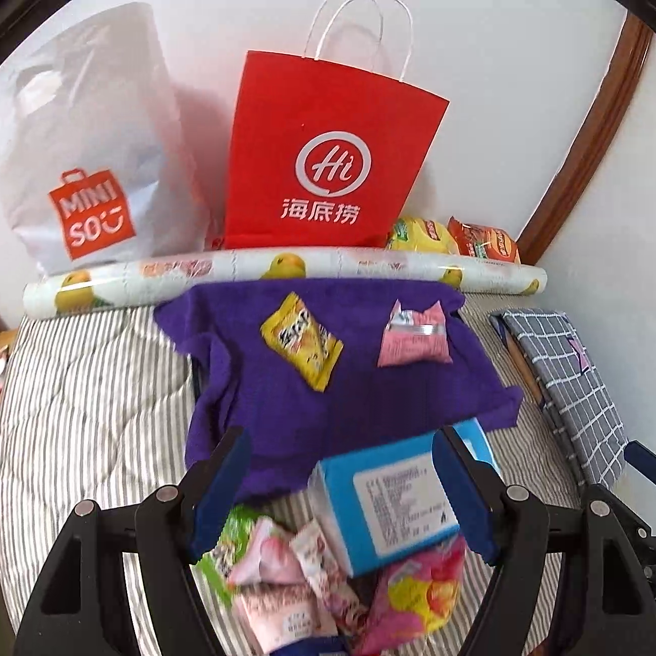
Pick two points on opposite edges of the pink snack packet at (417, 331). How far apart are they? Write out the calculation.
Actual size ≈ 7.3 cm
Endpoints: (383, 334), (446, 330)
Size in the image = √((446 - 383)² + (334 - 330)²) = 63 px
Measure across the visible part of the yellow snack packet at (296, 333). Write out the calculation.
Actual size ≈ 8.4 cm
Endpoints: (274, 312), (333, 369)
Size in the image = √((333 - 274)² + (369 - 312)²) = 82 px
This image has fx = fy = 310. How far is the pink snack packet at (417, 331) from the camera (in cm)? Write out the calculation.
Depth = focal length · actual size / size in the image = 310 · 7.3 / 63 = 35.9 cm
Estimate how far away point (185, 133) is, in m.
0.30
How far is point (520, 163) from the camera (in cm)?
48.4
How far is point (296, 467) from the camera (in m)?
0.23
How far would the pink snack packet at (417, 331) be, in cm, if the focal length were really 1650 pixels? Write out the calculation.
Depth = focal length · actual size / size in the image = 1650 · 7.3 / 63 = 191.2 cm
